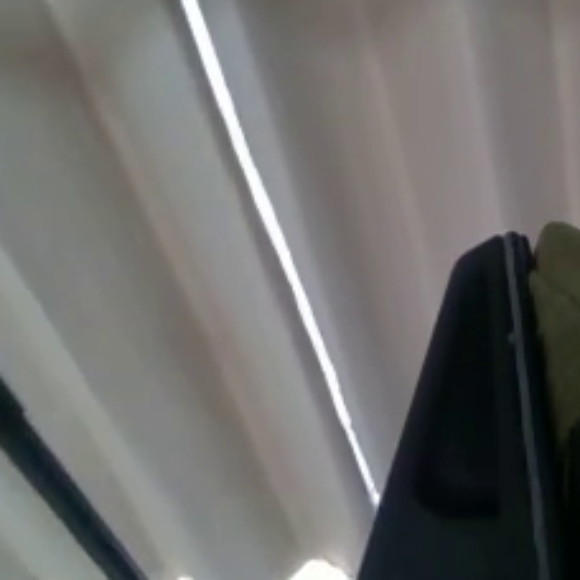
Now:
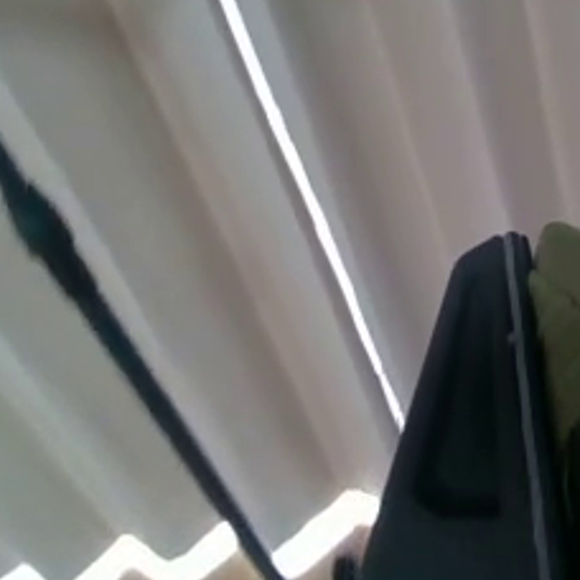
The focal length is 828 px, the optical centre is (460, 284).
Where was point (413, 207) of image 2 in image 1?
[408, 280]
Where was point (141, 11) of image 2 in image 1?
[101, 51]
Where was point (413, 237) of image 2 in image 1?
[406, 312]
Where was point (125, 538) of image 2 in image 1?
out of view
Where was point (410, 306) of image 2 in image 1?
[397, 384]
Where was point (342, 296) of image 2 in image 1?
[321, 374]
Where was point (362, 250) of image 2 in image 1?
[348, 327]
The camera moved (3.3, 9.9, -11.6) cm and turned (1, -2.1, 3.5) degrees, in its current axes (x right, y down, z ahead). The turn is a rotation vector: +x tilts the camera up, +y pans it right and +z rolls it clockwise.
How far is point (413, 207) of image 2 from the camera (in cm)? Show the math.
Match in image 1: (408, 280)
Lens distortion: small
With the camera's turn undone = (408, 280) rotated by (-1, 2.1, -3.5) degrees = (439, 297)
Parallax in y = 297 - 207 = 90 px
Pixels from centre = 297 - 284 = 13 px
Depth = (focal length * move down - pixels from centre * move ahead) / parallax = (828 * 9.9 - 13 * (-11.6)) / 90 = (8197.2 - (-150.8)) / 90 = 8348 / 90 = 92.8 cm
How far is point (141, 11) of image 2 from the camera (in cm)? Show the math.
Match in image 1: (101, 51)
Lens distortion: small
With the camera's turn undone = (101, 51) rotated by (-1, 2.1, -3.5) degrees = (125, 91)
Parallax in y = 91 - 11 = 80 px
Pixels from centre = 91 - 284 = -193 px
Depth = (focal length * move down - pixels from centre * move ahead) / parallax = (828 * 9.9 - (-193) * (-11.6)) / 80 = (8197.2 - 2238.8) / 80 = 5958.4 / 80 = 74.5 cm
